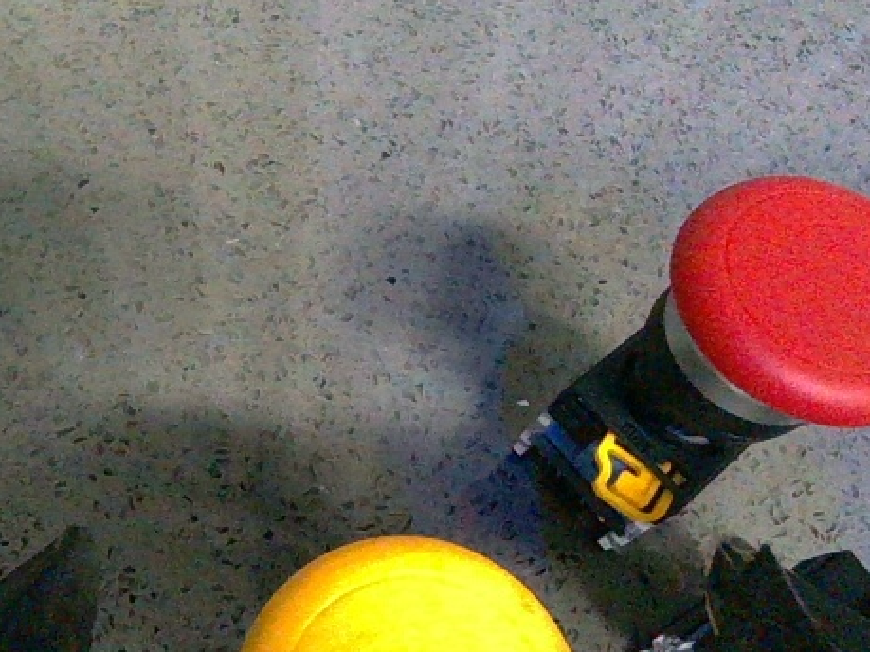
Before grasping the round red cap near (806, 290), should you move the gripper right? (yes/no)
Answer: Yes
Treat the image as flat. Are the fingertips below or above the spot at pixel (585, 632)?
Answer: Above
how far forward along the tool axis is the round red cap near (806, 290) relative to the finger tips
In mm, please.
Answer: 15 millimetres
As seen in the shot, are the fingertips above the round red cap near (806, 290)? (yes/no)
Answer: No
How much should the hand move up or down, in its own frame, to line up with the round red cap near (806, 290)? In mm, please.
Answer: Up by 32 millimetres
